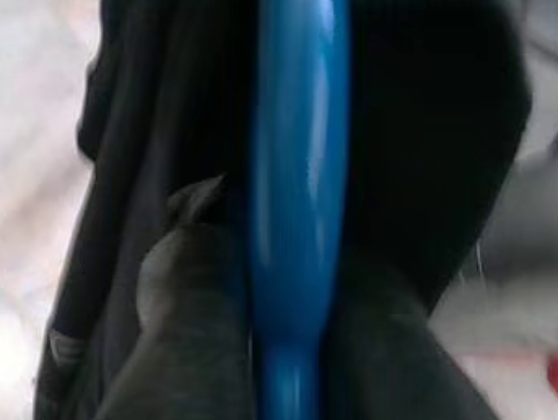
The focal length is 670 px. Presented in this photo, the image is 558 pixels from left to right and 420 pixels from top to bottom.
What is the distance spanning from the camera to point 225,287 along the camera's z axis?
0.246 ft

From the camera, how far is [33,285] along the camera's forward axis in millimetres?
843

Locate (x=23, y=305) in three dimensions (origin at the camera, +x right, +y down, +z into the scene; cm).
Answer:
(-33.3, 12.5, 82.8)

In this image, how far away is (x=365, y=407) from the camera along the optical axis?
2.47 inches

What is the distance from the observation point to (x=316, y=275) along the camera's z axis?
0.228 ft

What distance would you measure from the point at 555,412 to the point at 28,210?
78.2 cm

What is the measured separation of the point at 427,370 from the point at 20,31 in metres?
1.117

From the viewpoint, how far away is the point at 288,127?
69mm

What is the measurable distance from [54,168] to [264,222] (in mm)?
926

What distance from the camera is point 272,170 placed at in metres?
0.070

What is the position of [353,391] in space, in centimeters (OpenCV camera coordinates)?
(0.7, 1.8, 6.5)

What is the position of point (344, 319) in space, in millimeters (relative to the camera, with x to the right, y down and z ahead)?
(7, 12, 72)

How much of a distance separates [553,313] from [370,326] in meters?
0.259

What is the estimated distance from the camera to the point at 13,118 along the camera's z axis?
3.155 ft

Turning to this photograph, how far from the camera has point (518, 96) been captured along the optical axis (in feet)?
0.281

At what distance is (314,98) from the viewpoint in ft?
0.227

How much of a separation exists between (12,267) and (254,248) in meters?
0.856
